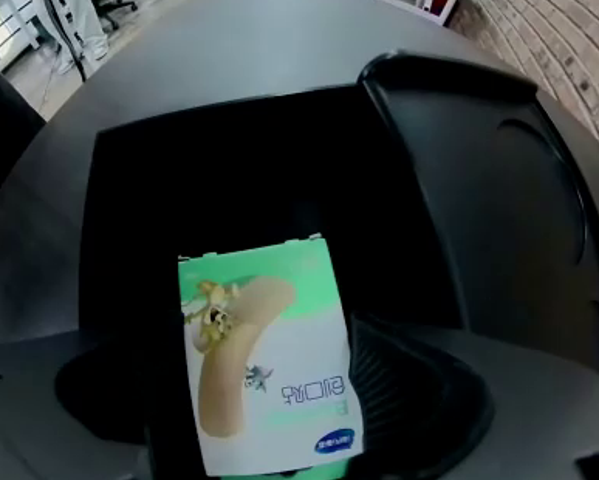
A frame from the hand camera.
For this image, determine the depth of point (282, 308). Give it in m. 0.10 metres
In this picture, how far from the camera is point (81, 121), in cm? 13 centimetres
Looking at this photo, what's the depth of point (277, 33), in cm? 19 centimetres
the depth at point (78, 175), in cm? 12 centimetres
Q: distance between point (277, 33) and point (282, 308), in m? 0.26 metres
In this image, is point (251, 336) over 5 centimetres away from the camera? yes
